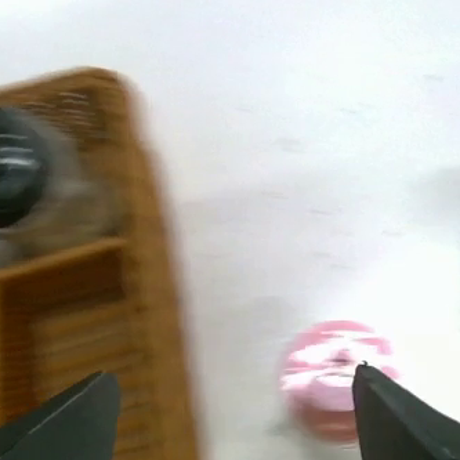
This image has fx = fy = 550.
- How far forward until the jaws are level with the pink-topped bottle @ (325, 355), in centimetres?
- 4.2 centimetres more.
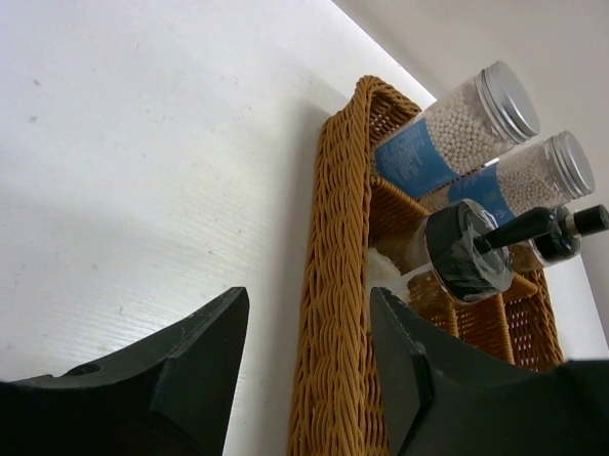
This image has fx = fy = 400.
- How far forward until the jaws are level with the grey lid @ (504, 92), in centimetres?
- 16.0 centimetres more.
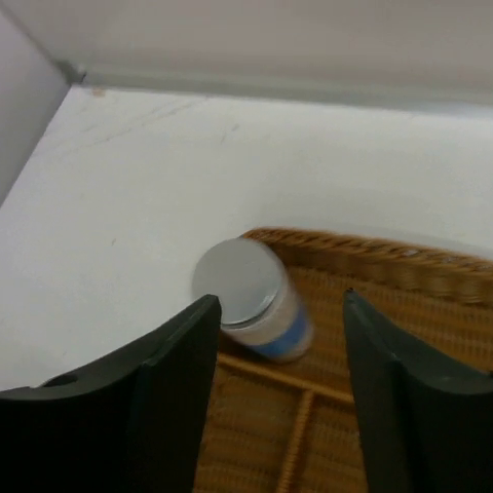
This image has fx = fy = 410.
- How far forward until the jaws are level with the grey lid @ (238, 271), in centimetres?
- 7.4 centimetres more.
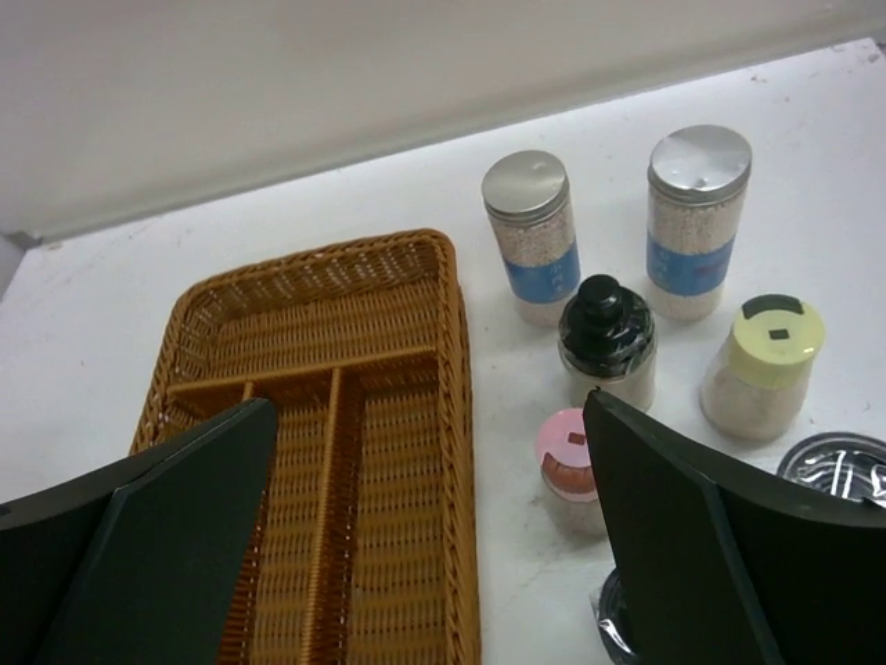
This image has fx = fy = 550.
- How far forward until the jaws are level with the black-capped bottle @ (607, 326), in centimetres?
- 13.6 centimetres more.
